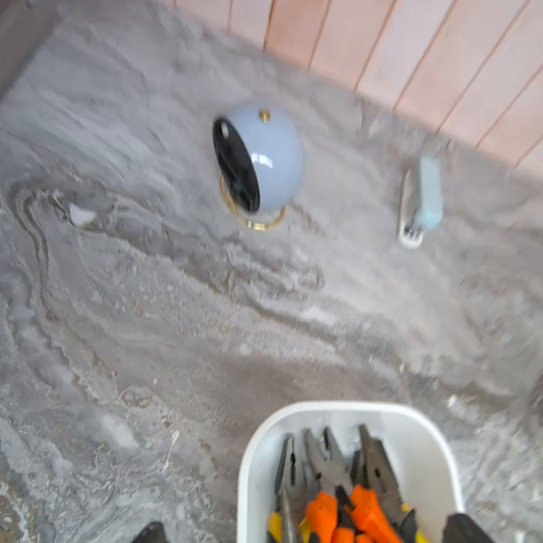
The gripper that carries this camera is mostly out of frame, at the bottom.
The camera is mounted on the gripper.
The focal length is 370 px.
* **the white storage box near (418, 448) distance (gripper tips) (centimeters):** 22
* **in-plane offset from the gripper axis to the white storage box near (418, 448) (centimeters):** 9 right / 13 down
